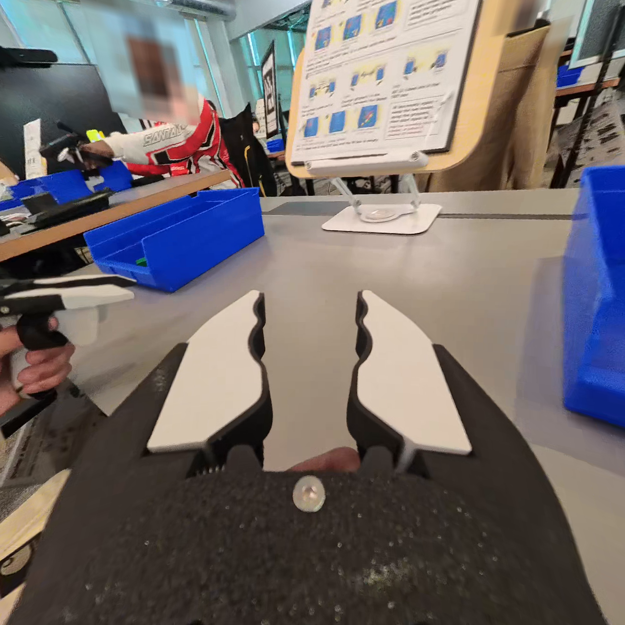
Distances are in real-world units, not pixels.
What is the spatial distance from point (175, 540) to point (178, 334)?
1.156 ft

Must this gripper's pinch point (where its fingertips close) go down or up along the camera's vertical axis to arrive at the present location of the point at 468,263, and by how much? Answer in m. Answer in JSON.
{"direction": "up", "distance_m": 0.061}

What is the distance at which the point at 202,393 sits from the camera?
73 millimetres

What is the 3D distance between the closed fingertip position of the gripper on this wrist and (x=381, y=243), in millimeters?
374

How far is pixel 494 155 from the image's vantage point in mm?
1447

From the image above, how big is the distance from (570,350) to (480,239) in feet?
0.915

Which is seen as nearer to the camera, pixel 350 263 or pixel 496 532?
pixel 496 532

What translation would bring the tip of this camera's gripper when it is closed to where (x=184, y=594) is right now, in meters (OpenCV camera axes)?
(-0.018, 0.051, -0.105)

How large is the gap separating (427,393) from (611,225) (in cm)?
41.6

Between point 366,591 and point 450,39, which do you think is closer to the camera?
point 366,591

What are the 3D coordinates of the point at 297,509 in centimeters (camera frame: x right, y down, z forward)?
(-0.3, 3.6, 4.7)

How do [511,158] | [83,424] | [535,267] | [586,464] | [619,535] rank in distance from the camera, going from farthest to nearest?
[511,158]
[83,424]
[535,267]
[586,464]
[619,535]

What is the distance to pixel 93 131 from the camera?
111.55 inches

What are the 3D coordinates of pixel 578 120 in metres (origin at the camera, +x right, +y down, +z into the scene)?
(1.664, -1.200, 1.642)

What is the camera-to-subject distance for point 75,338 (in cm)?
26.0

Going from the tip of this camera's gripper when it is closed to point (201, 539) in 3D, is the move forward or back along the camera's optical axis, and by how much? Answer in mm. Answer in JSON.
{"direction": "back", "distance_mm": 100}

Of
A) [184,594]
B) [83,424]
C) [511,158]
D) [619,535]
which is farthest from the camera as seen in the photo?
[511,158]

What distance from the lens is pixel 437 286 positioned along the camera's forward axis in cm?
34.3

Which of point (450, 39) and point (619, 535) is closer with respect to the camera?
point (619, 535)

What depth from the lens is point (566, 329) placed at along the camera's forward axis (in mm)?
236

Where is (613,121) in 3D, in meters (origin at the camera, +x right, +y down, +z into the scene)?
(1.758, -1.118, 1.533)

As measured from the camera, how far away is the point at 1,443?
265 mm

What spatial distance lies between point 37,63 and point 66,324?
424.5 centimetres

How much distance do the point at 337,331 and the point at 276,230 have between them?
41.6cm

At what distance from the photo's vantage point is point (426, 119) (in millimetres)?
387

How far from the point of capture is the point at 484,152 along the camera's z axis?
4.765 ft

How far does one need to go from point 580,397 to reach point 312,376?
0.640 ft
